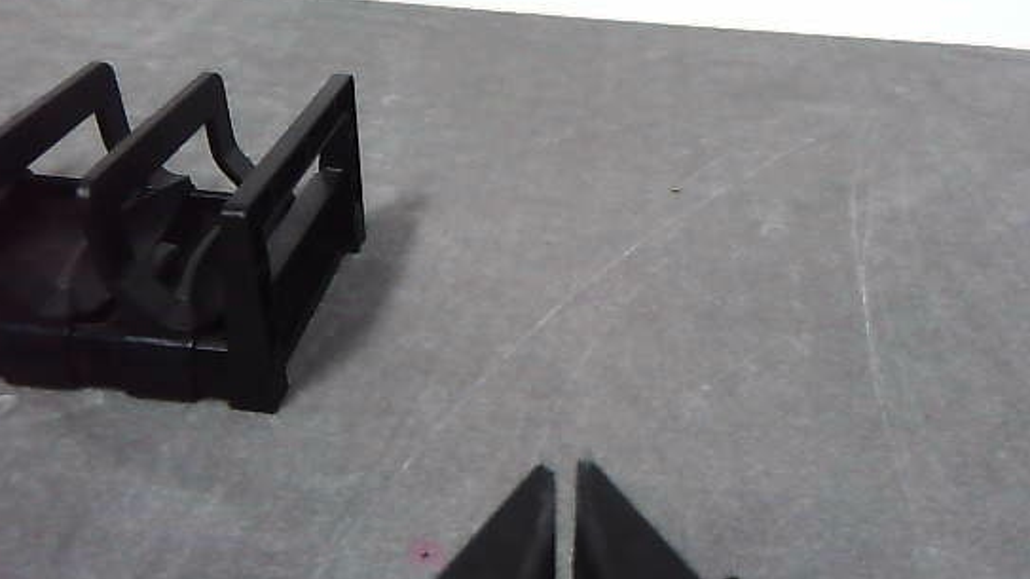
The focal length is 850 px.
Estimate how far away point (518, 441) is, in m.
0.291
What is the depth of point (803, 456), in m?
0.294
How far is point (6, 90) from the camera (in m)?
0.494
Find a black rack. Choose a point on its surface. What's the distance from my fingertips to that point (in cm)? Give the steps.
Where the fingertips would meet: at (568, 493), depth ≈ 12.3 cm
Black rack: at (131, 280), depth ≈ 28.1 cm
Ahead = object depth - fingertip depth = 28.1 - 12.3 = 15.8 cm
Right of the fingertips ≈ -14.1 cm
Down from the fingertips ≈ -3.2 cm
Total distance = √(ahead² + right² + down²) = √(15.8² + (-14.1)² + (-3.2)²) = 21.4 cm
